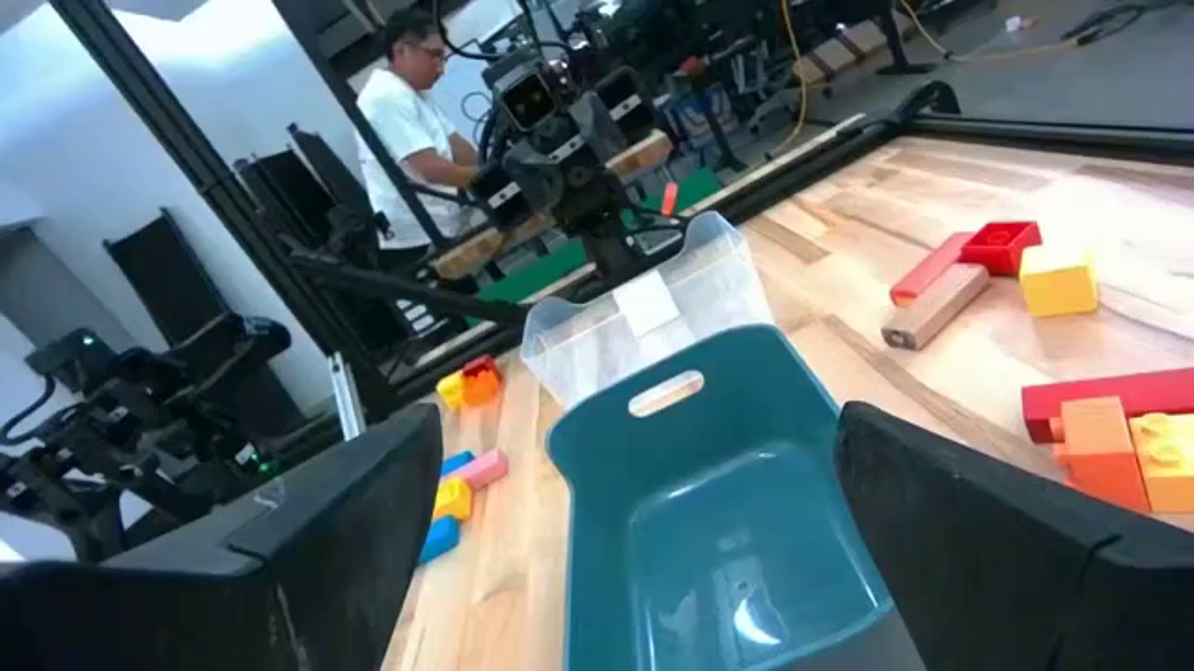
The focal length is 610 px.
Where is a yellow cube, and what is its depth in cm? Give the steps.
Pixel: (1058, 286)
Opposite edges: (1054, 246), (1061, 314)
Size in pixels = √((1061 − 1054)² + (314 − 246)²) = 68 px
Real size ≈ 3.8 cm
Depth = focal length × real size / size in pixels = 610 × 3.8 / 68 = 34.1 cm
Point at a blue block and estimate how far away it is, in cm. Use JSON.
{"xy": [458, 459], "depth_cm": 54.5}
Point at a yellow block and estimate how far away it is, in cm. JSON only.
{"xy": [1163, 431], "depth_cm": 22.5}
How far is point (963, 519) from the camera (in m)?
0.076
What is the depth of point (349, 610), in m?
0.074
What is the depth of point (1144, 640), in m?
0.055
